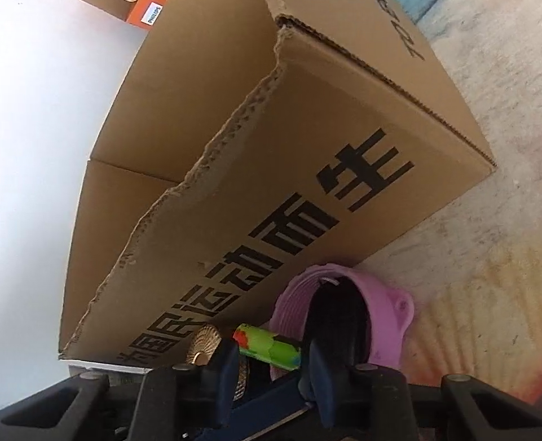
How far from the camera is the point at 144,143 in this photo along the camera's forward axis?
419 mm

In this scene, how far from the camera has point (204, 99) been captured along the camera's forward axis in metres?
0.382

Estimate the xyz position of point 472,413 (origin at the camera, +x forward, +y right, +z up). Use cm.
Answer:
(6.8, 3.9, -3.6)

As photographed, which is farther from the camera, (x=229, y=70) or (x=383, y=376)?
(x=229, y=70)

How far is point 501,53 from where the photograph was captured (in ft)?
0.564

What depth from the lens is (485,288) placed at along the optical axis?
156mm

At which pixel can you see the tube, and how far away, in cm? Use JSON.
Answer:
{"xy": [269, 348], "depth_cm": 20.1}

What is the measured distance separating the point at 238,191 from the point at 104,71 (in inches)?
54.02

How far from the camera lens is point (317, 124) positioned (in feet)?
0.421

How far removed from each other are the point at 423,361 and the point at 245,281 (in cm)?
9.8

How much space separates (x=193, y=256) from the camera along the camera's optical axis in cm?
18.8

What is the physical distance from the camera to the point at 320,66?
0.111 metres

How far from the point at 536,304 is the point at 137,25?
5.071 ft

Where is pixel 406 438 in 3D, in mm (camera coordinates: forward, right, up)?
(62, 23, -37)

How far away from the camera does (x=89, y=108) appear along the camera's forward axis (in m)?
1.209

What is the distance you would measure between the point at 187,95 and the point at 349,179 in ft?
0.871

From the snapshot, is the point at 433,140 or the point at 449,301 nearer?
the point at 433,140

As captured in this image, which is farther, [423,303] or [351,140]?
[423,303]
